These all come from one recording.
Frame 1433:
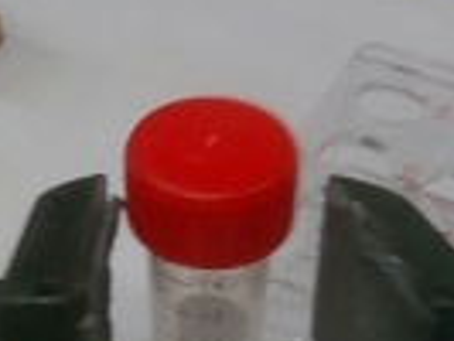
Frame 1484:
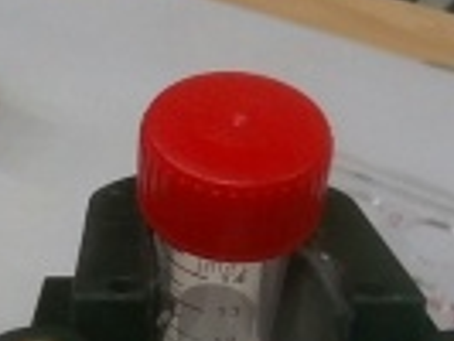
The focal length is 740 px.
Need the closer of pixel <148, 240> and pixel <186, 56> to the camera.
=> Looks like pixel <148, 240>.
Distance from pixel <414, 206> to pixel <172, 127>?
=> ~15.1 cm
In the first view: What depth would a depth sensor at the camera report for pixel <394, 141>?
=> I'd say 17.9 cm.
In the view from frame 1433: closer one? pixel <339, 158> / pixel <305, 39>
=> I'd say pixel <339, 158>.
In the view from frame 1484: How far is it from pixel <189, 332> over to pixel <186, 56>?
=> Around 31.7 cm.
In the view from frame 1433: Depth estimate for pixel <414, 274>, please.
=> It's roughly 7.7 cm from the lens.
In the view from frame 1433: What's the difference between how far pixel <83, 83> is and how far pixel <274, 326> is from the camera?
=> Estimated 16.6 cm.
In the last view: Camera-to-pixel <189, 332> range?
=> Looks like 8.6 cm.
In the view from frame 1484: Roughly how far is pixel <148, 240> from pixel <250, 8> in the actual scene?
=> They're about 41.1 cm apart.
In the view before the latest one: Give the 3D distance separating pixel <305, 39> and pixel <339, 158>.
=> About 16.9 cm apart.
